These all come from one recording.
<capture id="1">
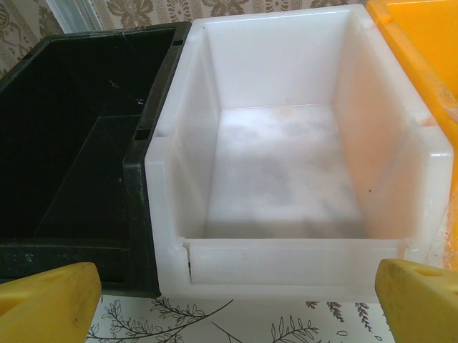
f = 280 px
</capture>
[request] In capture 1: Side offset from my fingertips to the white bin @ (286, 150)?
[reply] 4.1 cm to the right
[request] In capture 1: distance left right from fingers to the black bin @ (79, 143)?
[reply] 13.7 cm to the left
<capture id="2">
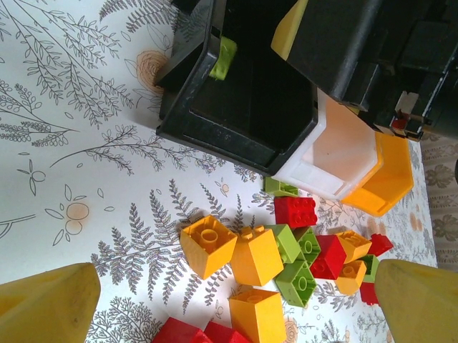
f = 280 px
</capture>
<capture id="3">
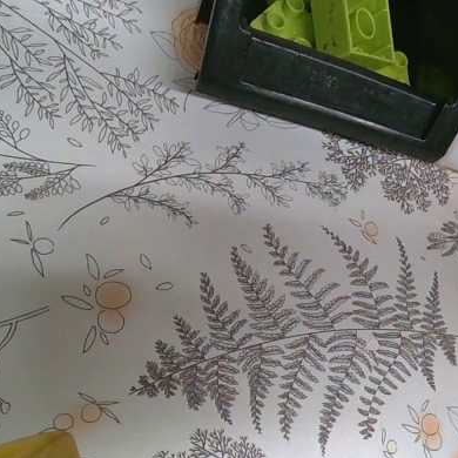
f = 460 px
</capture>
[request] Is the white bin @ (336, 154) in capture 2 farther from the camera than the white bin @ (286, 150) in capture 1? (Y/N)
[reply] Y
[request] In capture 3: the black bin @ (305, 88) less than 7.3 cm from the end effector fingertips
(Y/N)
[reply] N
